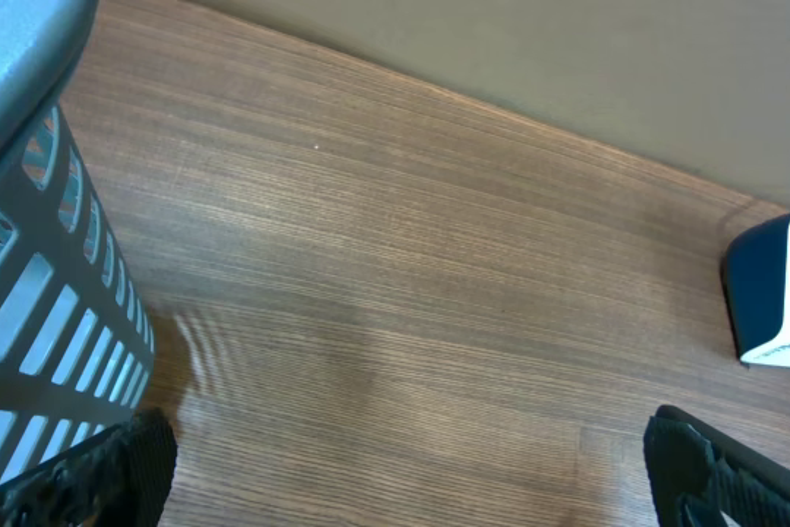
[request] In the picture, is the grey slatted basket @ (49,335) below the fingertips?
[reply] No.
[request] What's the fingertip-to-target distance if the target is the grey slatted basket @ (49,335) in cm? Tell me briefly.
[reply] Close to 12.0 cm.
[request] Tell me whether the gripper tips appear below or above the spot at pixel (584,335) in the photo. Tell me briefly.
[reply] The gripper tips appear below the spot at pixel (584,335) in the photo.
